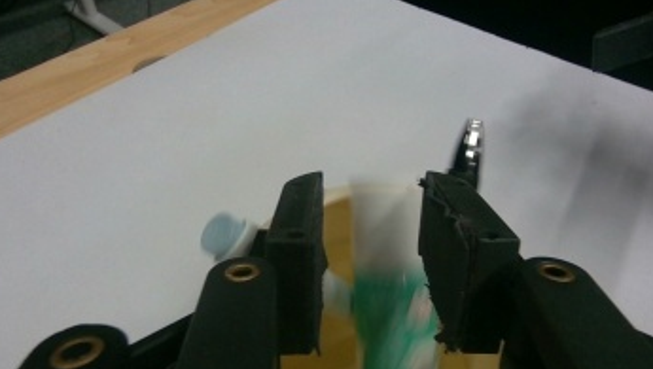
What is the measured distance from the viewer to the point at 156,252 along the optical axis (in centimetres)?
23.2

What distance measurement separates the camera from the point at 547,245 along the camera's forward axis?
255 millimetres

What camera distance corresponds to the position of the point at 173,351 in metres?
0.068

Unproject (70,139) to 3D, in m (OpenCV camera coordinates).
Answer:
(-0.177, -0.031, 0.288)

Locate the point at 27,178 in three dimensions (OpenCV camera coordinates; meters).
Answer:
(-0.188, -0.004, 0.261)

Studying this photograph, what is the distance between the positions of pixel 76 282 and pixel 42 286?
16 mm

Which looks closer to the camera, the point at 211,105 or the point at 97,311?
the point at 97,311

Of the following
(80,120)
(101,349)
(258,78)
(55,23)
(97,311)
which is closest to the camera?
(101,349)

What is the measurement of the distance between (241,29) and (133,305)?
0.960ft

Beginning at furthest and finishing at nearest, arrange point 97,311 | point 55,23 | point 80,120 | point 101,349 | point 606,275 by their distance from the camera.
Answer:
point 55,23 → point 80,120 → point 606,275 → point 97,311 → point 101,349

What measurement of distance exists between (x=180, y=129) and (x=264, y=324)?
270 mm

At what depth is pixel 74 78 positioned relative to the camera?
1.200 feet

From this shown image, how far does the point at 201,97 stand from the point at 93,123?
0.260 feet

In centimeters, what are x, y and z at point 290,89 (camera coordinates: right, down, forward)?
(-3.0, -7.9, 34.5)

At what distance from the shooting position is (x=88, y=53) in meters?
0.393

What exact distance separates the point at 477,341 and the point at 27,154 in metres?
0.307

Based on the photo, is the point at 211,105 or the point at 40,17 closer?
the point at 211,105

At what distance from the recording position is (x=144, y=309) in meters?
0.209

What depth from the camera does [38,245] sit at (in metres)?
0.229

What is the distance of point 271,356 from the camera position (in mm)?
52

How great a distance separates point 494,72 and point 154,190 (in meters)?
0.320

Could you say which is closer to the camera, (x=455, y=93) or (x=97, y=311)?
(x=97, y=311)

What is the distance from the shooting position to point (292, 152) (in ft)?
0.969
